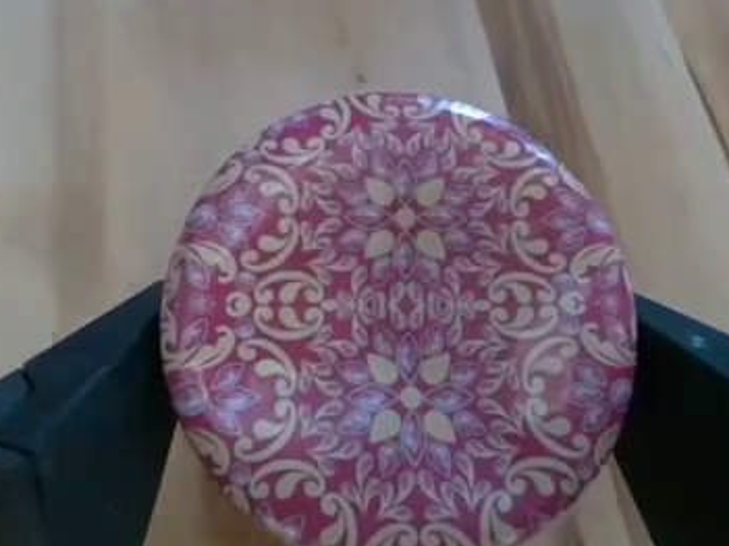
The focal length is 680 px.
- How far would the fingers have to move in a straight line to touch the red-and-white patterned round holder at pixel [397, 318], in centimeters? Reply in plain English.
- The Euclidean distance from the gripper fingertips to the red-and-white patterned round holder at pixel [397, 318] is 2.3 cm.
